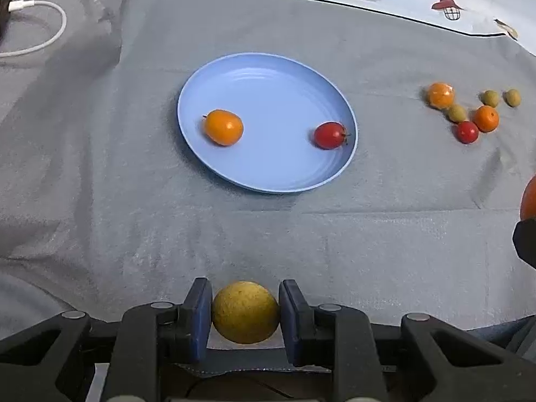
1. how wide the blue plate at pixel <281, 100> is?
18.8 cm wide.
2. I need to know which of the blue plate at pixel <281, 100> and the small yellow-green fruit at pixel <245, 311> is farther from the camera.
Farther: the blue plate
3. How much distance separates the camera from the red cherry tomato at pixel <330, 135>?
It's roughly 40.7 cm from the lens.
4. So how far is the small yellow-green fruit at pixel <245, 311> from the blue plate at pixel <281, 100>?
Estimated: 34.9 cm.
